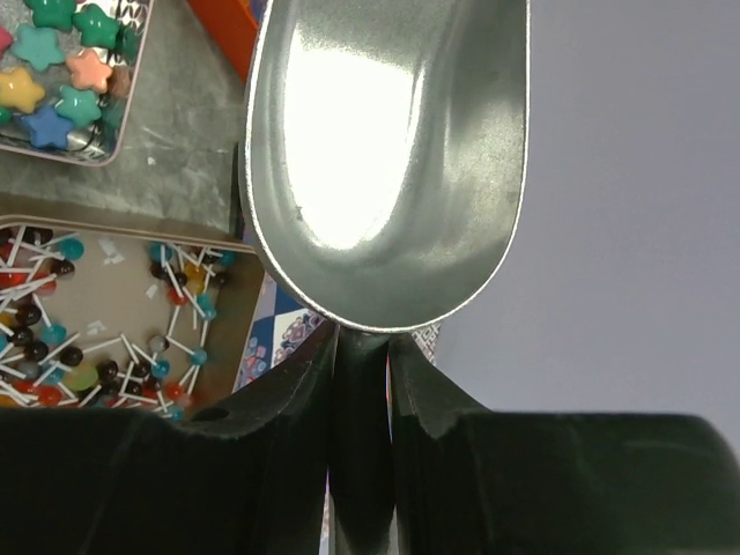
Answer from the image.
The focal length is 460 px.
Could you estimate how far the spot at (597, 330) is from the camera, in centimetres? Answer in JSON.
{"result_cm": 58.3}
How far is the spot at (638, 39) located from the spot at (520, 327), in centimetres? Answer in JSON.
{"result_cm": 38.4}
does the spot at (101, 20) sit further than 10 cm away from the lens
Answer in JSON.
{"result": true}
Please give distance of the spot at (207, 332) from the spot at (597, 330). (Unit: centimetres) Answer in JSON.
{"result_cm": 47.0}
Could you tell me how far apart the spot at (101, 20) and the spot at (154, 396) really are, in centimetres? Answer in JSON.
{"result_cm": 27.7}
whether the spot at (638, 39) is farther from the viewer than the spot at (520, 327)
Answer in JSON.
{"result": false}
